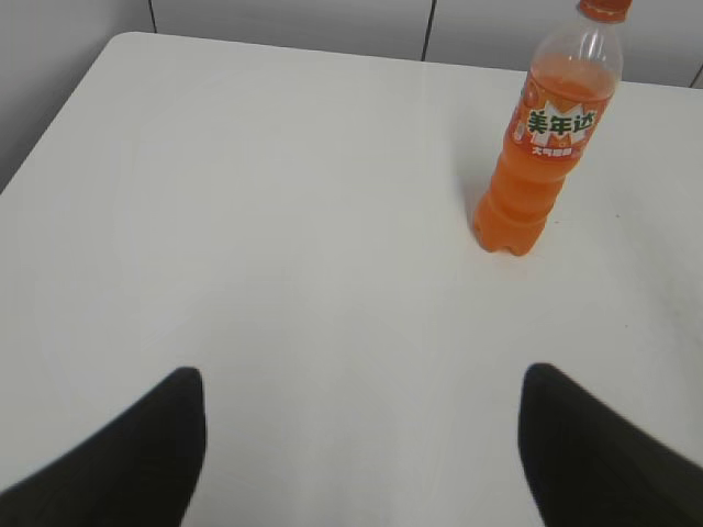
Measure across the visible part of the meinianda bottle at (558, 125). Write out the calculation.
True size ≈ 5.8 cm
Edge pixels: (516, 106), (589, 139)
Size in pixels = √((589 - 516)² + (139 - 106)²) = 80 px
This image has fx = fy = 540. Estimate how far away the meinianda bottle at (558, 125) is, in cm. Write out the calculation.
Depth = focal length · true size / size in pixels = 540 · 5.8 / 80 = 39.1 cm
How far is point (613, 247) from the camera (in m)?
0.499
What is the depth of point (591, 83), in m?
0.369
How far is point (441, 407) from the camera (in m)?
0.373
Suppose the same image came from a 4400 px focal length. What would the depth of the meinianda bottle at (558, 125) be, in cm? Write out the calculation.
Depth = focal length · true size / size in pixels = 4400 · 5.8 / 80 = 319.0 cm
